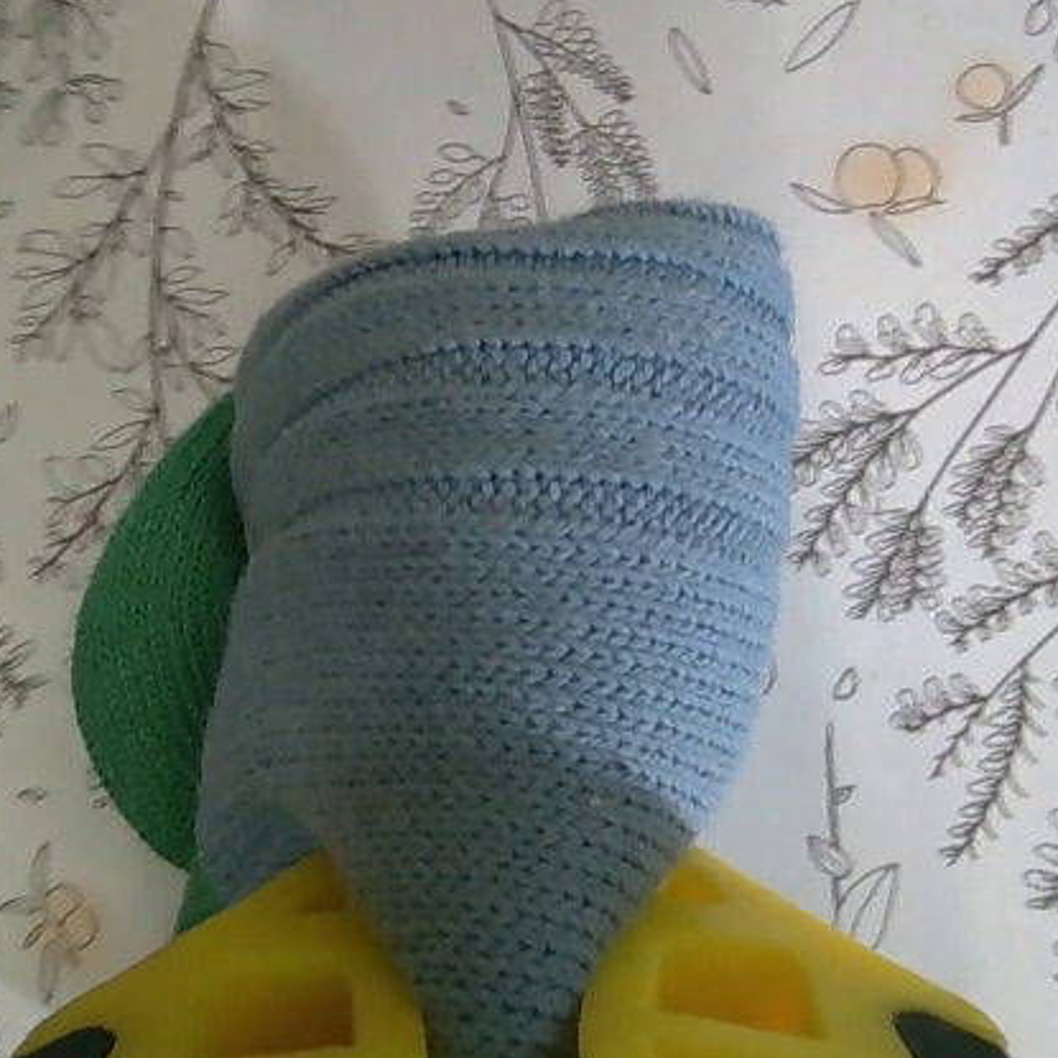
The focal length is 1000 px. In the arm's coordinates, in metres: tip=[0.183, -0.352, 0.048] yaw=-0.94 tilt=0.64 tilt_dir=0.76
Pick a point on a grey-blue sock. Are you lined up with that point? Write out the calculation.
Grey-blue sock: at (513, 595)
Spot straight below the gripper: (525, 860)
Error right in the picture ~ 0.004 m
Error up in the picture ~ 0.026 m
Picture right, in the arm's axes = (cos(yaw), sin(yaw)) = (cos(-0.94), sin(-0.94)) = (0.590, -0.808)
Picture up, in the arm's axes = (-sin(yaw), cos(yaw)) = (0.808, 0.590)
Move = error right * picture right + error up * picture up = 0.004 * (0.590, -0.808) + 0.026 * (0.808, 0.590) = (0.023, 0.012) m
Goal = tip + move = (0.183, -0.352) + (0.023, 0.012) = (0.206, -0.340) m
Distance to move = sqrt(0.023**2 + 0.012**2) = 0.026 m
Lined up (within 0.02 m)? 0.026 >= 0.02, so no
